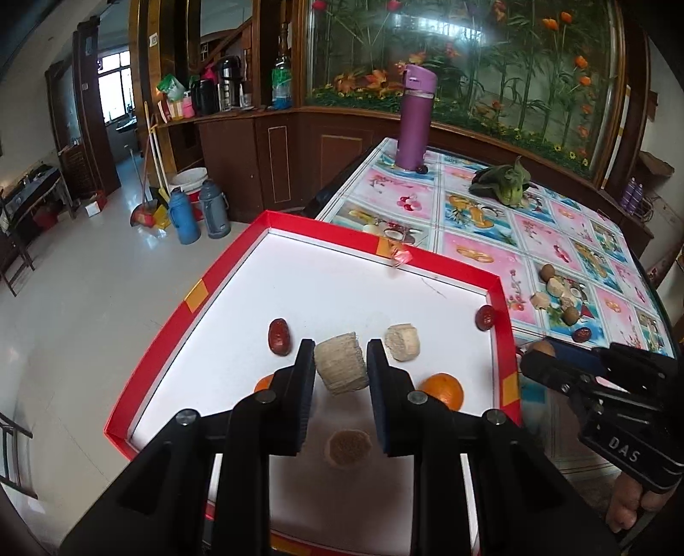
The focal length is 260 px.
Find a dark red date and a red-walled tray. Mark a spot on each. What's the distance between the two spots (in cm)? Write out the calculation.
Dark red date: at (279, 337), depth ≈ 18.0 cm
Red-walled tray: at (507, 342), depth ≈ 18.8 cm
Offset in the image plane ≈ 18.6 cm
Depth offset = 18.8 - 18.0 = 0.8 cm
Distance = sqrt(offset in the image plane^2 + depth offset^2) = sqrt(18.6^2 + 0.8^2) = 18.6 cm
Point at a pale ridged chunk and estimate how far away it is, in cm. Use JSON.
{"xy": [341, 368], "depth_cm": 10.8}
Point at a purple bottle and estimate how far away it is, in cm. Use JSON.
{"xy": [416, 122], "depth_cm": 42.4}
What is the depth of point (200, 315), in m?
0.196
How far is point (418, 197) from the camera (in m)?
0.404
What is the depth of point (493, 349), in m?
0.203
